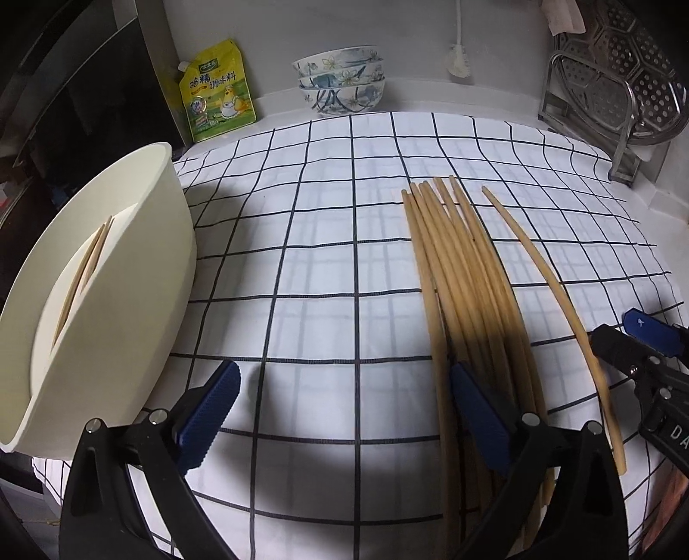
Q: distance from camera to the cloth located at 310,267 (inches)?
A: 6.3
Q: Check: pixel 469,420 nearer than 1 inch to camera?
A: nope
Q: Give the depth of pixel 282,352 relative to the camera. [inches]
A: 5.1
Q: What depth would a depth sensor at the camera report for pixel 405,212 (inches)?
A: 7.1
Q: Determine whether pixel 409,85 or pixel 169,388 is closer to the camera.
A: pixel 169,388
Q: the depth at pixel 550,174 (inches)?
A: 8.1
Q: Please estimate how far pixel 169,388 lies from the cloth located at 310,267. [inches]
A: 4.5
